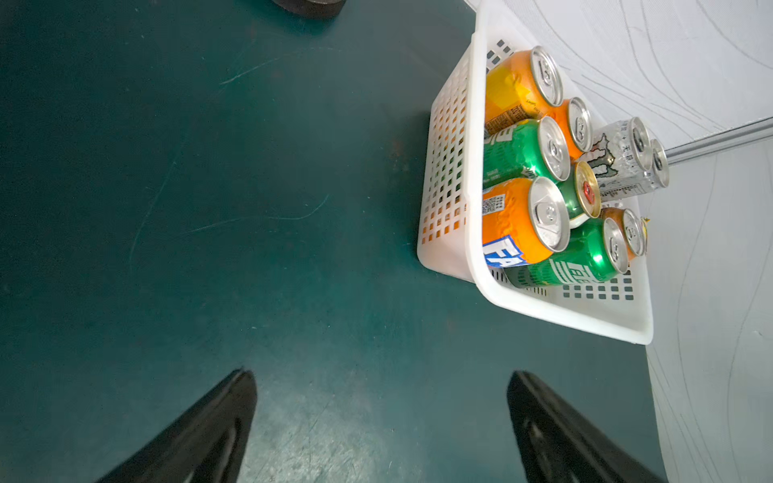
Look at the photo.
Operator: Is it a move to the right to line the TCP up with the green can located at x=522, y=150? True or false?
Robot: true
Operator: After going 8.9 centimetres forward, am I still short of the green can located at x=522, y=150? True or false?
Robot: true
Operator: What vertical jog, in the tool frame, puts the fingertips in line with the green can located at x=522, y=150, in cm? No need to be exact.
Robot: 5 centimetres up
